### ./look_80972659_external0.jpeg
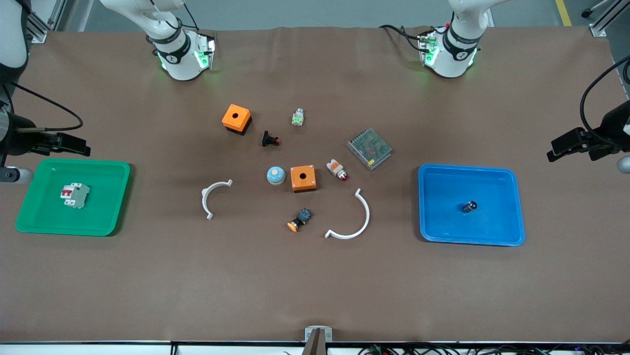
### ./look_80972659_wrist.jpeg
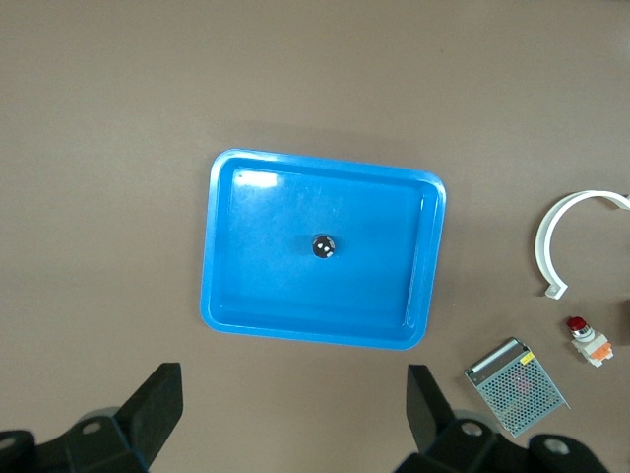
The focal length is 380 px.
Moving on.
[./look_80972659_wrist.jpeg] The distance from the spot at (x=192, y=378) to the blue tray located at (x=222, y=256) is 20.3 cm.
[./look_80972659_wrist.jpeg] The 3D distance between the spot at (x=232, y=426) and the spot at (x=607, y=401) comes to 61.9 cm.
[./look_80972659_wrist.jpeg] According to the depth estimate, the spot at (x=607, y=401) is 63.1 cm from the camera.
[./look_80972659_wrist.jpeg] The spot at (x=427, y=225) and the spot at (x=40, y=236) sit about 57.0 cm from each other.
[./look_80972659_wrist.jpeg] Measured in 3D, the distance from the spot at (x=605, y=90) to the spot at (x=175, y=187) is 65.5 cm.
